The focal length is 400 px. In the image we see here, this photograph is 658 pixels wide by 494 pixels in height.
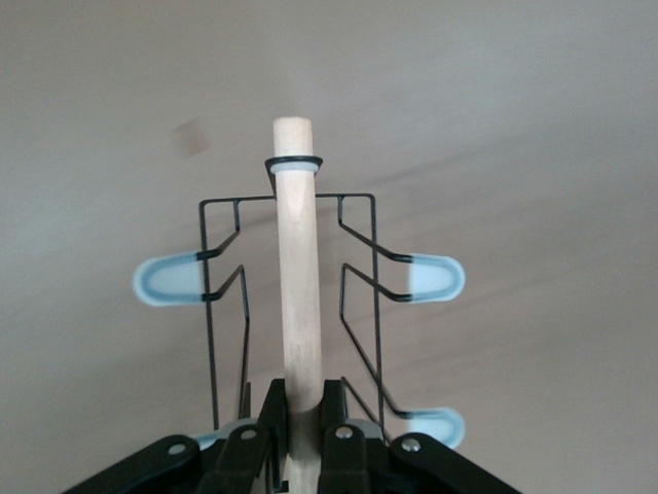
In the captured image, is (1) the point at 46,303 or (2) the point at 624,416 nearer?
(1) the point at 46,303

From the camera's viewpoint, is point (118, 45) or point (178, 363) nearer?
point (118, 45)

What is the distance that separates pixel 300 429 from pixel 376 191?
0.285 metres

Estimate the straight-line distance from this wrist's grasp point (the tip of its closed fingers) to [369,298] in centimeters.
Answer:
25.2

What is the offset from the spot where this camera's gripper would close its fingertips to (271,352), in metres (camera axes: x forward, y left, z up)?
(0.252, 0.053, -0.043)

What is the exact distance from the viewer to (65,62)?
0.359m

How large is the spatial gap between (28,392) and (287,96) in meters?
0.404

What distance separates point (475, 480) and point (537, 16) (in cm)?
41.9

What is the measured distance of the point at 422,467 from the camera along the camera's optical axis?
0.326 ft

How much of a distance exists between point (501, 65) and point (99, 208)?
16.11 inches

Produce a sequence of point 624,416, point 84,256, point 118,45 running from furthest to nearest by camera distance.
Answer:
point 624,416, point 84,256, point 118,45

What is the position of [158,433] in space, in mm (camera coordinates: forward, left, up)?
(427, 187, -197)

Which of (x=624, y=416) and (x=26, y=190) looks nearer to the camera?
(x=26, y=190)

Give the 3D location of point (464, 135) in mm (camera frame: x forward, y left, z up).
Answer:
(386, -128, 113)

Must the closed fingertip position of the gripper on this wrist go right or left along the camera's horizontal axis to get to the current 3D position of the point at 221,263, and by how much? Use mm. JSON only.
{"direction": "left", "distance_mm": 100}

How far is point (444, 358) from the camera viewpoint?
0.426 meters

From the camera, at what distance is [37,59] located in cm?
35.7

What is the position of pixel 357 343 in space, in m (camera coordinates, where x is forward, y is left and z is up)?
(0.415, -0.026, -0.095)

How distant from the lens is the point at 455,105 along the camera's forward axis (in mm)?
381

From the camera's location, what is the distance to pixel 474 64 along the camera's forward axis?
0.375 m

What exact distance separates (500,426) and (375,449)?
0.395 m

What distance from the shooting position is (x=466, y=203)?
1.304 feet

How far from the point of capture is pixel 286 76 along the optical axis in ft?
1.212

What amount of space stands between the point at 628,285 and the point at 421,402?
25.4cm

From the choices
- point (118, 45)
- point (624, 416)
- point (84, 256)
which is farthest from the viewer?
point (624, 416)

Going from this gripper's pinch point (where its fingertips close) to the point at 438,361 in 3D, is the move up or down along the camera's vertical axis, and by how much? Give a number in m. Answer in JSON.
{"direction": "down", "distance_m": 0.056}

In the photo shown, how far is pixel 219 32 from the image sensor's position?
360mm
